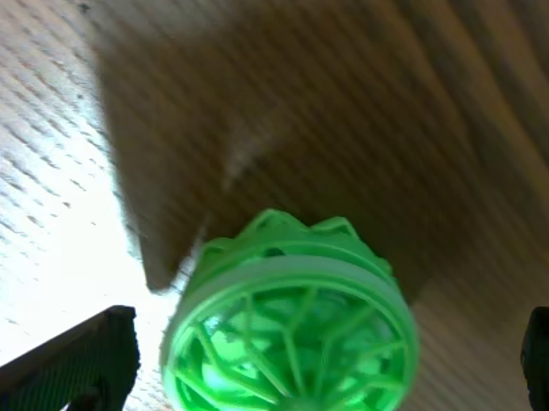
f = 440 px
I need to line up with the green round toy. How far sideways? Tell me briefly. Answer: Approximately 6 mm to the left.
